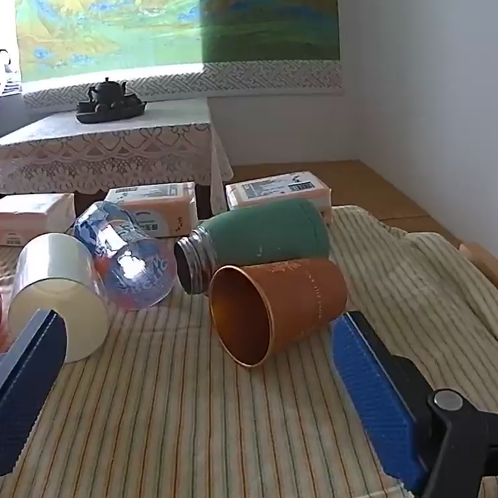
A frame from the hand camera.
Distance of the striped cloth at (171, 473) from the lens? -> roughly 18.9 cm
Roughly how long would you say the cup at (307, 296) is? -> roughly 10.0 cm
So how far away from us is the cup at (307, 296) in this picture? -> roughly 26.2 cm
